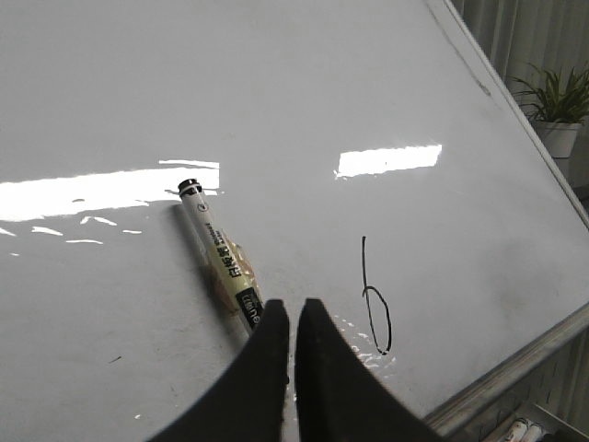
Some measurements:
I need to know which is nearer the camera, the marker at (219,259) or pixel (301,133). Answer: marker at (219,259)
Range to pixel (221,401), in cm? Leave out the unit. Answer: 7.0
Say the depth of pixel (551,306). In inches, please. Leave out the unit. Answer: 18.2
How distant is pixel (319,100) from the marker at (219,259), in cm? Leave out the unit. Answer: 20.9
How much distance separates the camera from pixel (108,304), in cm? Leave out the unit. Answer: 24.9
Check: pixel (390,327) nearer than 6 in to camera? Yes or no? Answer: No.
